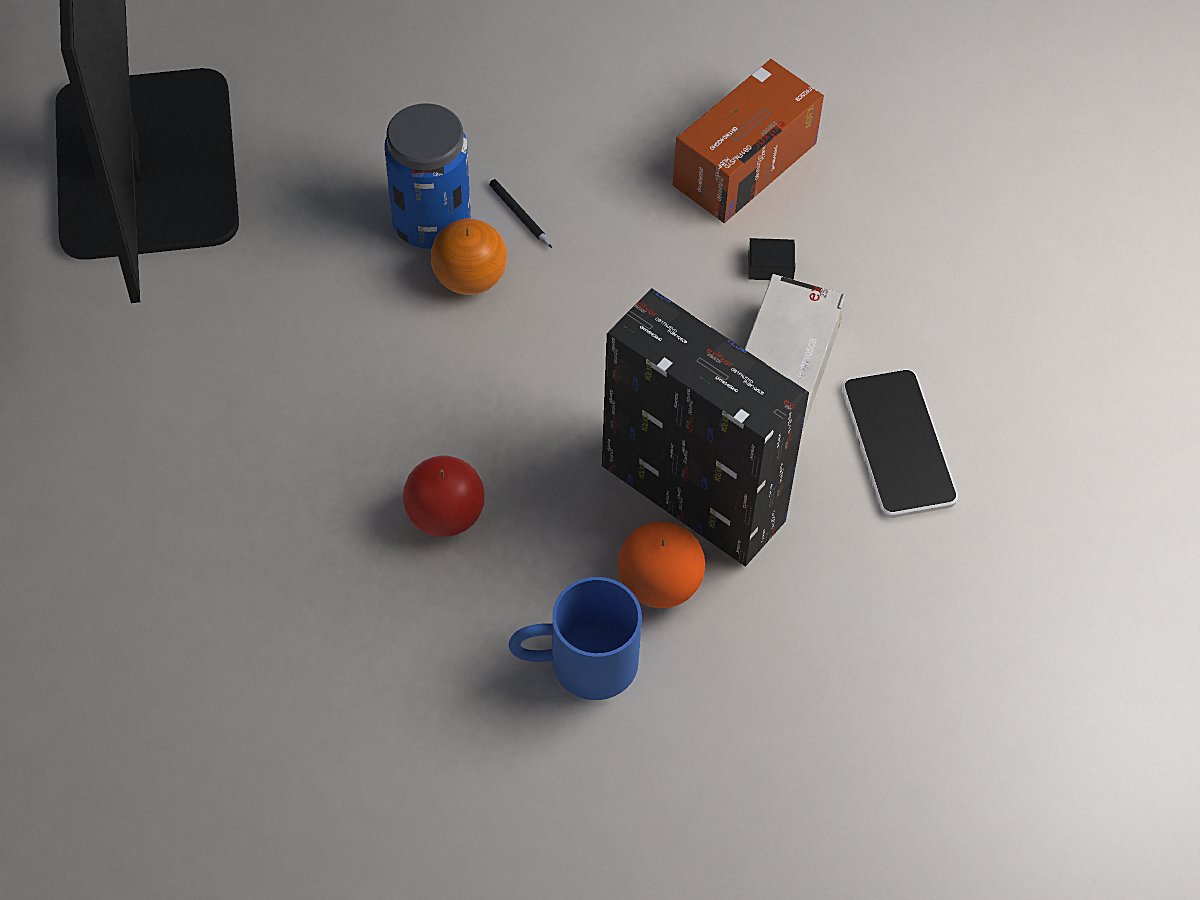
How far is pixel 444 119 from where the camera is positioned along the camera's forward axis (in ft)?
6.645

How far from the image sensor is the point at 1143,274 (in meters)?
2.113

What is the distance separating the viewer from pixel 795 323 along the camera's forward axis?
201.2cm

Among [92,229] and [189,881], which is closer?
[189,881]

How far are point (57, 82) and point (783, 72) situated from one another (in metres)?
0.724

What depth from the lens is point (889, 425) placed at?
6.586ft

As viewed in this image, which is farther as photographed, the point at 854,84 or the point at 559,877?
the point at 854,84

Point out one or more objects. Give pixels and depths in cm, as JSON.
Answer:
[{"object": "pen", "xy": [519, 211], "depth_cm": 212.8}]

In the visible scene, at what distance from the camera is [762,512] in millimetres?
1878

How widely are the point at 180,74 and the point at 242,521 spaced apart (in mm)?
518

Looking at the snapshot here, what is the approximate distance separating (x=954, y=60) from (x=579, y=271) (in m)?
0.467

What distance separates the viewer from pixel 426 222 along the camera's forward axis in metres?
2.071

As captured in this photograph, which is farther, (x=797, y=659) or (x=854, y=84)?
(x=854, y=84)

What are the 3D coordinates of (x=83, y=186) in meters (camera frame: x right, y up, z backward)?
(-0.498, 0.254, -2.132)

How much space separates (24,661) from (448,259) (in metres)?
0.523

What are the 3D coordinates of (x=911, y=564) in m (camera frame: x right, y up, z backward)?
(0.273, -0.100, -1.941)

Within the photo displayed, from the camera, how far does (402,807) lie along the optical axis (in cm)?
181.3

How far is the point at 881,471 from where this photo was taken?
198.1cm
